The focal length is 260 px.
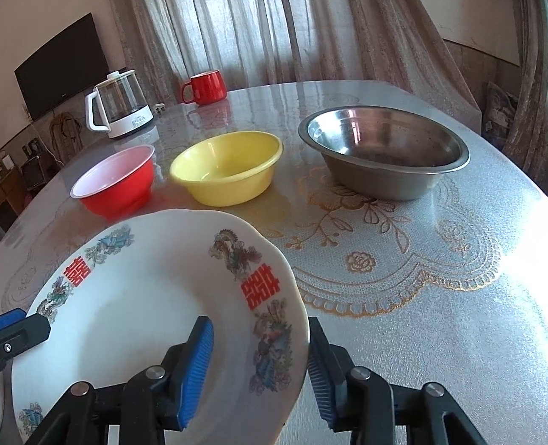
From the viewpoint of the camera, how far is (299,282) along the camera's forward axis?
0.17 metres

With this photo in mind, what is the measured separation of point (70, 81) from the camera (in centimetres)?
139.6

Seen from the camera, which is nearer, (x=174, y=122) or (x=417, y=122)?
(x=417, y=122)

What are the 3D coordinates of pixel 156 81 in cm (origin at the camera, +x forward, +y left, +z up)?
(153.3, 80.6, 104.2)

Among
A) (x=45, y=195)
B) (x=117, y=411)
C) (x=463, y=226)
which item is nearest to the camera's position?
(x=117, y=411)

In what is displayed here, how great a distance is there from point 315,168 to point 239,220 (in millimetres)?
152

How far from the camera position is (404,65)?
125.2 centimetres

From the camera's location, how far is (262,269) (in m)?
0.14

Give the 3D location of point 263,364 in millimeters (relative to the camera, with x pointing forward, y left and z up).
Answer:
(103, 4, -63)

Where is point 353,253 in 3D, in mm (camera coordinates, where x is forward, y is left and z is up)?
(186, -59, -22)

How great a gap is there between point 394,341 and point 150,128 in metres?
0.65

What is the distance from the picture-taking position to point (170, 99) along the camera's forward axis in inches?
64.16

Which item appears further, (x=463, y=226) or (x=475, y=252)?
(x=463, y=226)

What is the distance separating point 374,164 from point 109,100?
0.64 metres

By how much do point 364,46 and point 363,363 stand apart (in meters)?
1.76

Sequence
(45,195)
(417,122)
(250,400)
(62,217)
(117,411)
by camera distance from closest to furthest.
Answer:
(117,411)
(250,400)
(417,122)
(62,217)
(45,195)

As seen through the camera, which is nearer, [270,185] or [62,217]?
[270,185]

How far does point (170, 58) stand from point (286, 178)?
1758mm

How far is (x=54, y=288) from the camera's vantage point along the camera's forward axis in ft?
0.47

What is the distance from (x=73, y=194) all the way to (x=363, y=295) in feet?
1.00

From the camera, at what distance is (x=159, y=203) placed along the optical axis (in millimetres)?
278

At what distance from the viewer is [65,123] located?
159.1 cm

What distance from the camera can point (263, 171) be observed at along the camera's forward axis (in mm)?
221
